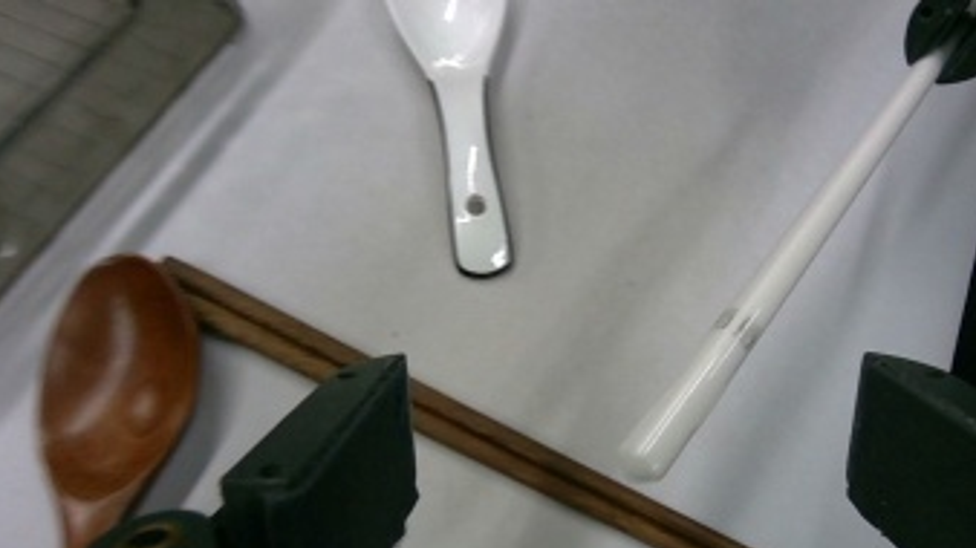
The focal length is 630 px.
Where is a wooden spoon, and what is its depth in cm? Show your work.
Location: (116, 396)
Edges: (41, 431), (180, 431)
Apparent size = 180 - 41 = 139 px
True size ≈ 3.5 cm
Distance from the camera = focal length · true size / apparent size = 630 · 3.5 / 139 = 15.9 cm
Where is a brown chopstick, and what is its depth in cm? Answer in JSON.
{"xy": [232, 312], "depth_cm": 17.6}
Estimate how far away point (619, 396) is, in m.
0.178
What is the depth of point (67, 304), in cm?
16.2
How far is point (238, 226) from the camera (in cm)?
19.1
